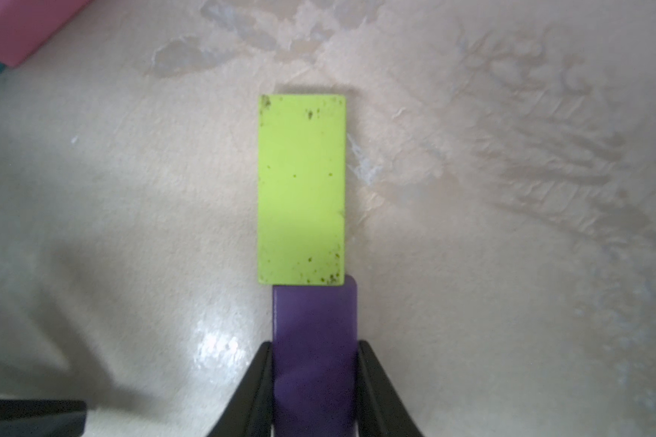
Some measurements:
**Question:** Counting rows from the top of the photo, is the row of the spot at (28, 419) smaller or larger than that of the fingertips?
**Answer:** larger

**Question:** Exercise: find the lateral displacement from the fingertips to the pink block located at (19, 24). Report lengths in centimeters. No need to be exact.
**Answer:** 11 cm left

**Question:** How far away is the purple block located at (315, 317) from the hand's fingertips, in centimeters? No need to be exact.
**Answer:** 2 cm

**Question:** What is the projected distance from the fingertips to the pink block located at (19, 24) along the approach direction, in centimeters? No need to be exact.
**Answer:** 5 cm

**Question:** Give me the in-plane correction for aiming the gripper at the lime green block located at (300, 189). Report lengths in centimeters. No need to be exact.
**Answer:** 1 cm left, then 6 cm up

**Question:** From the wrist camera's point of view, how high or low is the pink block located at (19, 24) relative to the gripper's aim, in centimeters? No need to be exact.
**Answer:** 11 cm up

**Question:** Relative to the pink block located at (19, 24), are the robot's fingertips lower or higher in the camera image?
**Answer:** lower

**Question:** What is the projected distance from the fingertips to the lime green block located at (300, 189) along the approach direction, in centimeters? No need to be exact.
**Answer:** 2 cm

